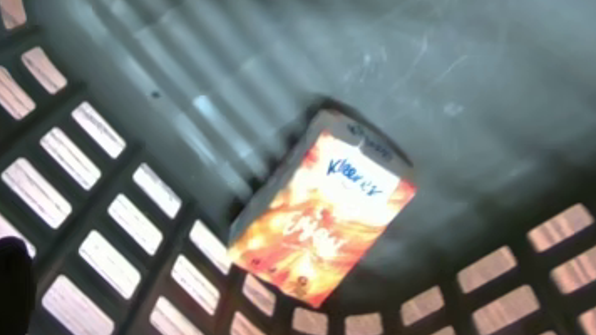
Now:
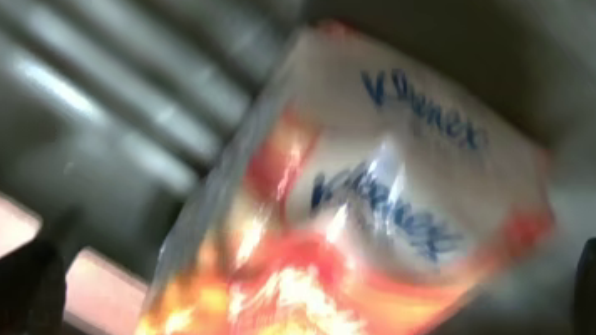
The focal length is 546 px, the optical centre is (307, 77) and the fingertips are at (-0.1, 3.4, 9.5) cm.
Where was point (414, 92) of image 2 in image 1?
[365, 134]
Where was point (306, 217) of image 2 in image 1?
[324, 181]
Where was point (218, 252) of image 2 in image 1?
[283, 199]
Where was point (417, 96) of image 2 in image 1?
[366, 135]
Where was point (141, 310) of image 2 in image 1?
[227, 248]
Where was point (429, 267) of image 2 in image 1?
[372, 208]
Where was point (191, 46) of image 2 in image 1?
[268, 118]
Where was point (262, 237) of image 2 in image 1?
[304, 191]
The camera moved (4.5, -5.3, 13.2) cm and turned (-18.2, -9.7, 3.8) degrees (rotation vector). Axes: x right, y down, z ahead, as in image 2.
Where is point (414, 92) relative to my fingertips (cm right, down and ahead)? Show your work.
In image 1: (365, 134)
Lens distortion: small
Without the rotation = (365, 134) rotated by (18.2, 9.7, -3.8) degrees = (462, -50)
Shift in y = -50 - 92 = -142 px
Pixels from centre = -50 - 77 = -127 px
Depth = (focal length * move down - pixels from centre * move ahead) / shift = (546 * (-5.3) - (-127) * 13.2) / (-142) = (-2893.8 - (-1676.4)) / (-142) = -1217.4 / (-142) = 8.6 cm
Right of the camera = (x - centre x) * depth / focal length = (414 - 307) * 8.6 / 546 = 1.7 cm
Down from the camera = (y - centre y) * depth / focal length = (92 - 77) * 8.6 / 546 = 0.2 cm
Offset = (right, down, depth) - fingertips = (1.7, 0.2, 8.6) - (-0.1, 3.4, 9.5) = (1.8, -3.2, -0.9) cm
Between the fingers? no
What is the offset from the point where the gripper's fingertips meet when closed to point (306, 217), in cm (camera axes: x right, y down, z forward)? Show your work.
In image 1: (324, 181)
Lens distortion: small
Without the rotation = (324, 181) rotated by (18.2, 9.7, -3.8) degrees = (419, 1)
Shift in y = 1 - 217 = -216 px
Pixels from centre = 1 - 77 = -76 px
Depth = (focal length * move down - pixels from centre * move ahead) / shift = (546 * (-5.3) - (-76) * 13.2) / (-216) = (-2893.8 - (-1003.2)) / (-216) = -1890.6 / (-216) = 8.8 cm
Right of the camera = (x - centre x) * depth / focal length = (306 - 307) * 8.8 / 546 = 0.0 cm
Down from the camera = (y - centre y) * depth / focal length = (217 - 77) * 8.8 / 546 = 2.3 cm
Offset = (right, down, depth) - fingertips = (0.0, 2.3, 8.8) - (-0.1, 3.4, 9.5) = (0.1, -1.1, -0.7) cm
Between the fingers? maybe
